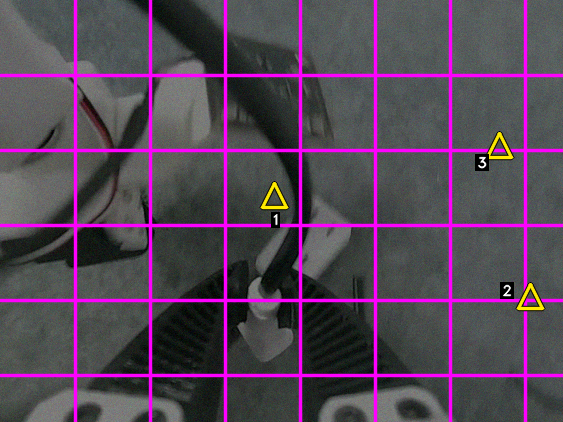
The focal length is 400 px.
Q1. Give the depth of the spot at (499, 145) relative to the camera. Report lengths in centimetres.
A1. About 27.1 cm.

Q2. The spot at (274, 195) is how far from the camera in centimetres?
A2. About 25.5 cm.

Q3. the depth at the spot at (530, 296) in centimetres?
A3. About 22.8 cm.

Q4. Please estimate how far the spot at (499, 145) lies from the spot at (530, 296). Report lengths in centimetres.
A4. About 10.2 cm.

